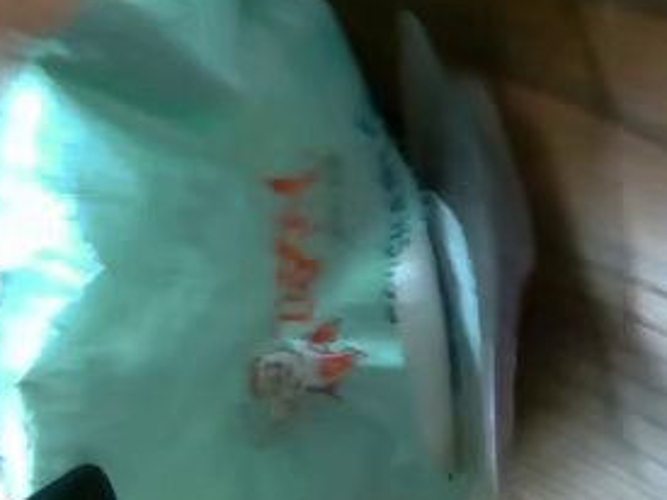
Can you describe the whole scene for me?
A crinkly, pale green plastic packet fills most of this blurry close-up, with red lettering and a small red-and-white cartoon figure printed on it. Bright light glares off its left side, and a greyish flap or sheet stands along its right edge. Behind it is a brown, wooden-looking surface.
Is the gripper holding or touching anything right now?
I can't tell for sure, since only a dark tip shows in the lower left corner, close to the green packet.
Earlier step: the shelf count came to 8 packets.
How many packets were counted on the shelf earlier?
8 packets
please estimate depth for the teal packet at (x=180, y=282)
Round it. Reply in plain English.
Somewhere near 10 centimeters.
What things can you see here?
A shiny pale green plastic packet with red print, a greyish flap or sheet beside it, a wooden-looking surface, and a bit of something dark in the lower left corner.
